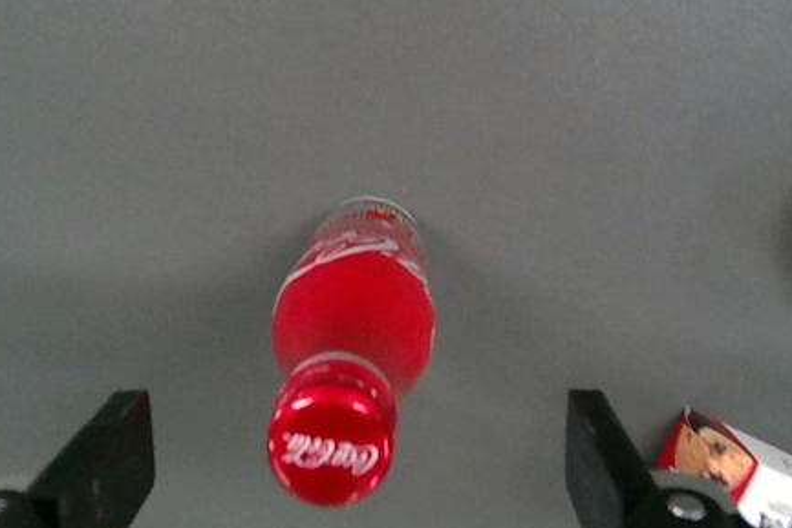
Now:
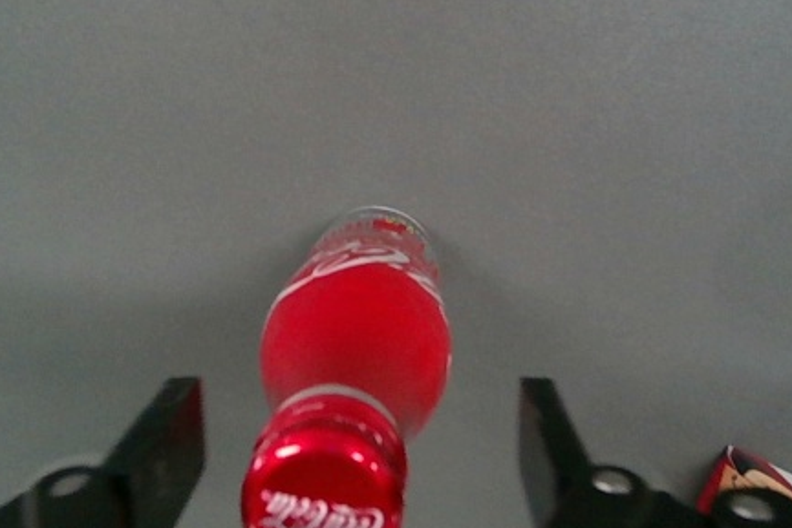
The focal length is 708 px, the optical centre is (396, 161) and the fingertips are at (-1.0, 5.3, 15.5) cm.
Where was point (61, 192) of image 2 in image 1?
[81, 187]
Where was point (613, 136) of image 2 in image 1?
[582, 131]
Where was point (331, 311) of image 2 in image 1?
[333, 293]
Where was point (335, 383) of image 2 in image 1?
[338, 351]
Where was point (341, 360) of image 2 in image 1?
[342, 333]
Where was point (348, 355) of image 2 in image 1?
[348, 329]
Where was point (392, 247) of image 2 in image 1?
[383, 236]
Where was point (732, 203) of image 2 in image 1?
[689, 191]
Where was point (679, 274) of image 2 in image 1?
[641, 256]
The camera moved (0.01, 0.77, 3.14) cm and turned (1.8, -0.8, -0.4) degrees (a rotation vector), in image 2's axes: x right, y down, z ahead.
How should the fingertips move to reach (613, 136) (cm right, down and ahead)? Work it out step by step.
Same point in image 1: (582, 131)
Lens distortion: small
Without the rotation = (582, 131) rotated by (-1.8, 0.8, 0.4) degrees = (593, 155)
Parallax in x = 593 - 613 = -20 px
Pixels from centre = 593 - 396 = 197 px
Depth = (focal length * move right - pixels from centre * move ahead) / parallax = (708 * 0.01 - 197 * 3.14) / (-20) = (7.08 - 618.58) / (-20) = -611.5 / (-20) = 30.6 cm
Right of the camera = (x - centre x) * depth / focal length = (613 - 396) * 30.6 / 708 = 9.4 cm
Down from the camera = (y - centre y) * depth / focal length = (136 - 161) * 30.6 / 708 = -1.1 cm
Offset = (right, down, depth) - fingertips = (9.4, -1.1, 30.6) - (-1.0, 5.3, 15.5) = (10.4, -6.4, 15.1) cm
Between the fingers? no
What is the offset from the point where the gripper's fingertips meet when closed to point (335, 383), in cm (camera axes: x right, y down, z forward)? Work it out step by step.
Same point in image 1: (338, 351)
Lens distortion: small
Without the rotation = (338, 351) rotated by (-1.8, 0.8, 0.4) degrees = (346, 374)
Parallax in x = 346 - 335 = 11 px
Pixels from centre = 346 - 396 = -50 px
Depth = (focal length * move right - pixels from centre * move ahead) / parallax = (708 * 0.01 - (-50) * 3.14) / 11 = (7.08 - (-157)) / 11 = 164.08 / 11 = 14.9 cm
Right of the camera = (x - centre x) * depth / focal length = (335 - 396) * 14.9 / 708 = -1.3 cm
Down from the camera = (y - centre y) * depth / focal length = (383 - 161) * 14.9 / 708 = 4.7 cm
Offset = (right, down, depth) - fingertips = (-1.3, 4.7, 14.9) - (-1.0, 5.3, 15.5) = (-0.3, -0.6, -0.6) cm
Between the fingers? yes
